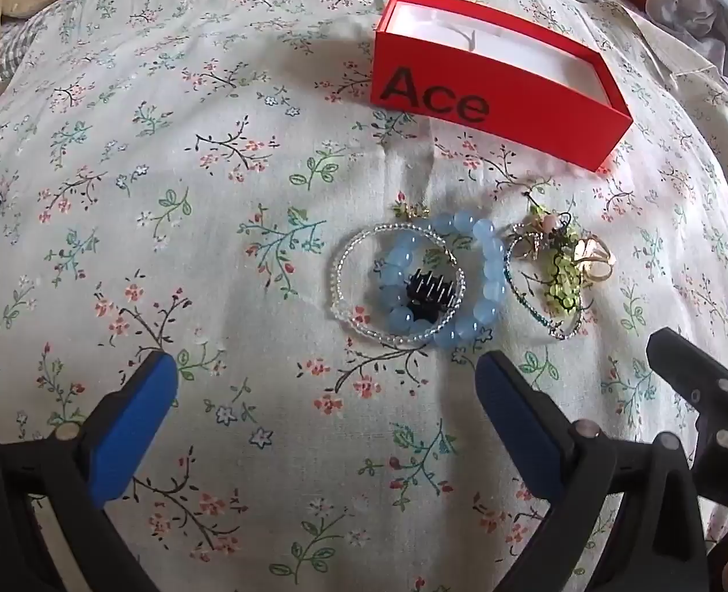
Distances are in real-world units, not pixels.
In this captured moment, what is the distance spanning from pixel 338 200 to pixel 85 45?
1.452ft

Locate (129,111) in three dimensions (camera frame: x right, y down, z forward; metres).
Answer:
(-0.179, -0.139, 0.202)

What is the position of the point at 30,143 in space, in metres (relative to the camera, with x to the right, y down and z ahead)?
(-0.289, -0.125, 0.183)

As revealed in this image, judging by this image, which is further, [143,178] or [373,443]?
[143,178]

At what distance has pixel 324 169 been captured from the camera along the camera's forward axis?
0.194m

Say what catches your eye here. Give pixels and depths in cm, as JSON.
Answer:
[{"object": "open red box", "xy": [489, 88], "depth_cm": 18.0}]

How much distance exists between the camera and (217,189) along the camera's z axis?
18.1 centimetres

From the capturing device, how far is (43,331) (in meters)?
0.136

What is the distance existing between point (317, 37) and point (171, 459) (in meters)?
0.313

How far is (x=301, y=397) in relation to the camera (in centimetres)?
14.7

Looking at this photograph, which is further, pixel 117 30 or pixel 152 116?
pixel 117 30

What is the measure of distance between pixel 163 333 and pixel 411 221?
140 millimetres

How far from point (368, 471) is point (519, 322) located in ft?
0.321

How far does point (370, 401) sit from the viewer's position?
14.9cm

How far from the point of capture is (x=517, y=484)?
13.5 cm

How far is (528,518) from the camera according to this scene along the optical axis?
12.7 cm

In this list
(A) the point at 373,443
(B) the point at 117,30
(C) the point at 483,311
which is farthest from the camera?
(B) the point at 117,30

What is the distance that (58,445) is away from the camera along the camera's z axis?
5.2 centimetres
